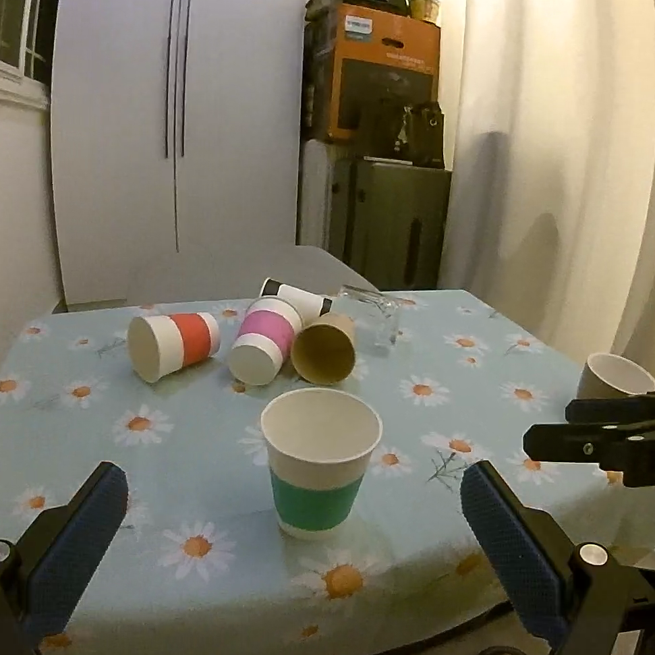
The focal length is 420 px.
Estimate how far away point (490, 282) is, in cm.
114.4
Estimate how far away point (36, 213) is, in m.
1.256
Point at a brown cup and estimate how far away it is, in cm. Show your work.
Location: (322, 353)
Opposite edges: (292, 348), (354, 348)
Apparent size = 354 - 292 = 62 px
Actual size ≈ 6.8 cm
Depth = focal length · actual size / apparent size = 420 · 6.8 / 62 = 46.1 cm
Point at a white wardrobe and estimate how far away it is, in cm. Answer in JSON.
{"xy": [176, 77], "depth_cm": 128.4}
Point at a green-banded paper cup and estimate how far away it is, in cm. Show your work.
Location: (322, 436)
Opposite edges: (314, 387), (339, 525)
Apparent size = √((339 - 314)² + (525 - 387)²) = 140 px
Actual size ≈ 9.6 cm
Depth = focal length · actual size / apparent size = 420 · 9.6 / 140 = 28.8 cm
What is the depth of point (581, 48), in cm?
66.1
